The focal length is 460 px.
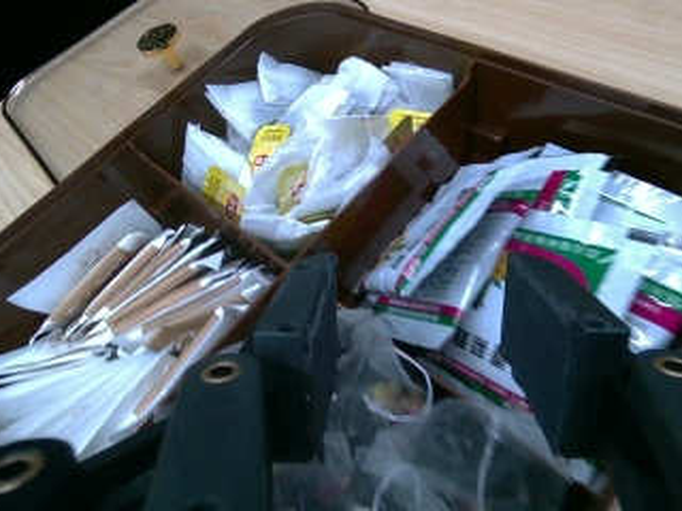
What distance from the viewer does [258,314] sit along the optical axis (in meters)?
0.17

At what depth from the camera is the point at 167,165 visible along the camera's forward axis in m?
0.26

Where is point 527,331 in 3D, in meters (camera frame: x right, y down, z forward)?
(0.036, 0.014, 0.085)

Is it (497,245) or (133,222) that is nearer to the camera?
(497,245)

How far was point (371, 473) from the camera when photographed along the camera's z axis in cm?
13.5

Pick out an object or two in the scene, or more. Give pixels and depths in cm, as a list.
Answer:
- green-and-white sachets [559,241]: 15.9 cm

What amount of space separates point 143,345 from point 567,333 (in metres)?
0.16

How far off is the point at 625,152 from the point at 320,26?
17.4 centimetres

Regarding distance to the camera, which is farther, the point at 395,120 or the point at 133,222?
the point at 133,222

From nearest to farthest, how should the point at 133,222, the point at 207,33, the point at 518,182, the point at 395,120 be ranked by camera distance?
the point at 518,182
the point at 395,120
the point at 133,222
the point at 207,33

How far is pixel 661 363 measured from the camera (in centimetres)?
6.4

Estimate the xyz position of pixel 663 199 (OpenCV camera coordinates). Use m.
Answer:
(0.123, -0.022, 0.165)

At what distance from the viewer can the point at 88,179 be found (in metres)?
0.23

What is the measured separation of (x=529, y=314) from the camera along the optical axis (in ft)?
0.28

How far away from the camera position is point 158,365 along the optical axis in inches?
6.91

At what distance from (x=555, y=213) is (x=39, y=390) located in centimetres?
20.6

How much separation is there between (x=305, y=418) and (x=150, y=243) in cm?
18.5

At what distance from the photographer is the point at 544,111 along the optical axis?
19.6 cm
